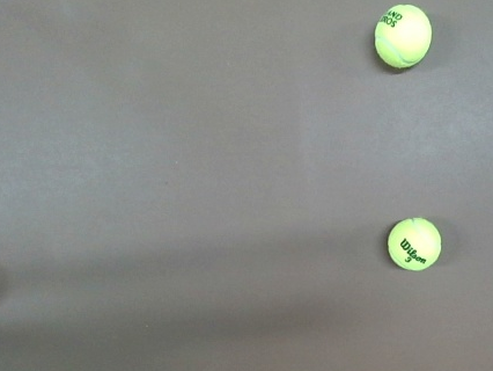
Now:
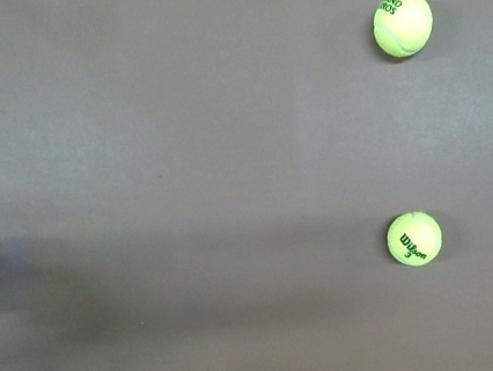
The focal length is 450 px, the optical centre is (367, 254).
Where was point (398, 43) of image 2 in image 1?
[399, 54]
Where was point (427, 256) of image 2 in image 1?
[427, 261]
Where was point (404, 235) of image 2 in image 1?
[404, 241]
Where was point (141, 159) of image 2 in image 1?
[149, 166]
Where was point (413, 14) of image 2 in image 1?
[413, 27]
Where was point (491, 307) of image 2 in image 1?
[489, 312]
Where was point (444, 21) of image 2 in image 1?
[443, 34]
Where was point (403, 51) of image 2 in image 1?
[403, 62]
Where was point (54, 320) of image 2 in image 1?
[61, 323]
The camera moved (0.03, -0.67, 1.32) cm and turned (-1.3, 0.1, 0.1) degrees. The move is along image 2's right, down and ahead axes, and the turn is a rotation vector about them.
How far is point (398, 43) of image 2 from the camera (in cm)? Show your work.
Match in image 1: (399, 54)
Lens distortion: small
Corrected for the turn = (399, 54) rotated by (1.3, -0.1, -0.1) degrees = (398, 42)
Parallax in y = 42 - 43 = -1 px, too small to triangulate
Depth: about 50.9 cm
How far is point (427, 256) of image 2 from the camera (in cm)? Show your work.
Match in image 1: (427, 261)
Lens distortion: small
Corrected for the turn = (427, 261) rotated by (1.3, -0.1, -0.1) degrees = (426, 251)
Parallax in y = 251 - 256 = -5 px, too small to triangulate
Depth: about 55.2 cm
